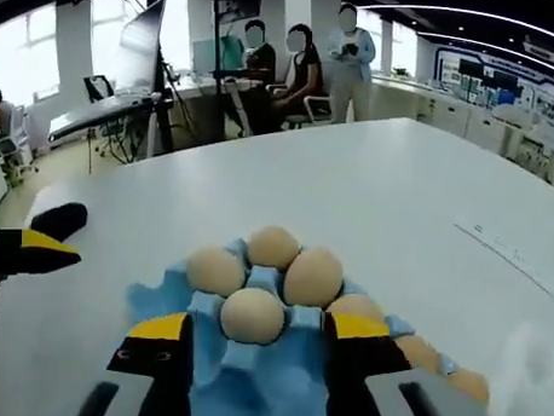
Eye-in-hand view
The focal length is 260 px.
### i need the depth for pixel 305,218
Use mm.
Its depth is about 314 mm.

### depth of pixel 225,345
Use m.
0.14 m.

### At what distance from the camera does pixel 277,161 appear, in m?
The camera is 0.47 m from pixel 277,161.

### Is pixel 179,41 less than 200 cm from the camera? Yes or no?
no

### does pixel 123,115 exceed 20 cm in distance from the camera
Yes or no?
yes

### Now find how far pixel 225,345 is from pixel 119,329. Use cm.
I'd say 11 cm.

